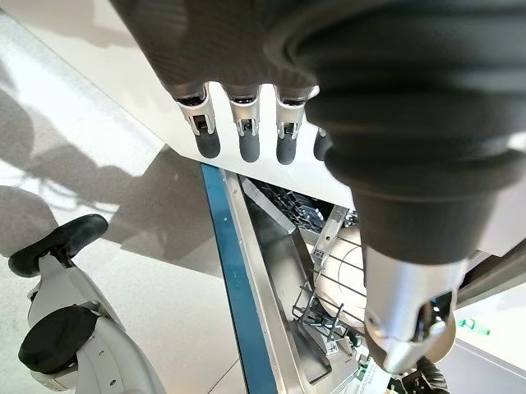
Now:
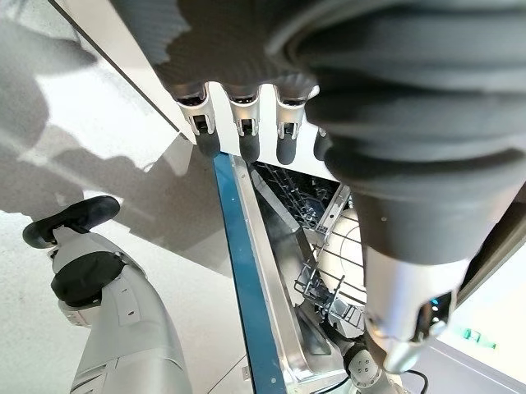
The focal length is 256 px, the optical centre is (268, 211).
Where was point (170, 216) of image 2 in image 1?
[162, 227]
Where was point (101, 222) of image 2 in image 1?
[89, 243]
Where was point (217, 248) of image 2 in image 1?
[212, 253]
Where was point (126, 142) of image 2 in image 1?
[109, 157]
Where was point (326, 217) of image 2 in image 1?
[322, 238]
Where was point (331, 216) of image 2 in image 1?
[328, 238]
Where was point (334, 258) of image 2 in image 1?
[333, 284]
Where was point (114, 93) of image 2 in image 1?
[91, 106]
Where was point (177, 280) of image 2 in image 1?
[174, 288]
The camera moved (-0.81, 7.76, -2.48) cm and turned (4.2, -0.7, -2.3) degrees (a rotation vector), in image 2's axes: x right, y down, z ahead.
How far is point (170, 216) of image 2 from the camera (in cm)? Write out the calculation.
Same point in image 1: (162, 227)
Lens distortion: small
Without the rotation = (162, 227) rotated by (-4.2, 0.7, 2.3) degrees = (164, 242)
Parallax in y = 242 - 216 = 26 px
Pixels from centre = 242 - 211 = 31 px
Depth = (focal length · move down - pixels from centre · move ahead) / parallax = (256 · 7.76 - 31 · (-2.48)) / 26 = (1986.56 - (-76.88)) / 26 = 2063.44 / 26 = 79.4 cm
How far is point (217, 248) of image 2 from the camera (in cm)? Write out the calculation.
Same point in image 1: (212, 253)
Lens distortion: small
Without the rotation = (212, 253) rotated by (-4.2, 0.7, 2.3) degrees = (212, 270)
Parallax in y = 270 - 248 = 22 px
Pixels from centre = 270 - 211 = 59 px
Depth = (focal length · move down - pixels from centre · move ahead) / parallax = (256 · 7.76 - 59 · (-2.48)) / 22 = (1986.56 - (-146.32)) / 22 = 2132.88 / 22 = 96.9 cm
